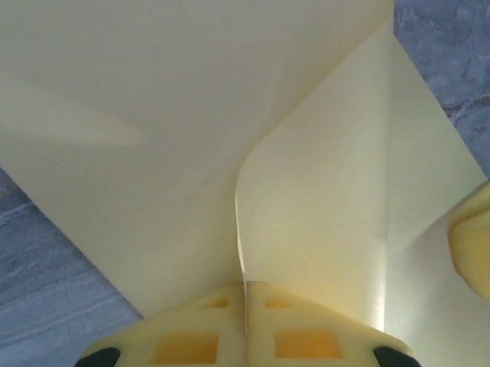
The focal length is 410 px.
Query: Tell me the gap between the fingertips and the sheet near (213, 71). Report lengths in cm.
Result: 5.5 centimeters
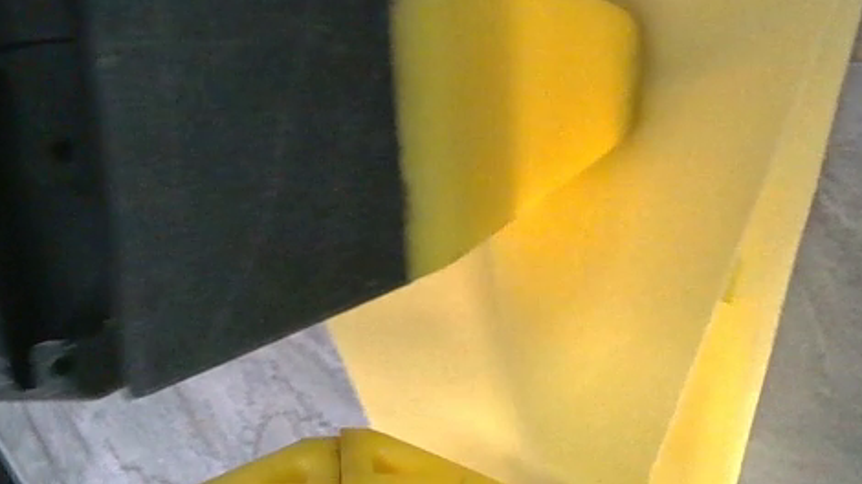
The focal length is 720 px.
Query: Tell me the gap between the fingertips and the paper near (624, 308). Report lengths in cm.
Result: 4.5 centimeters
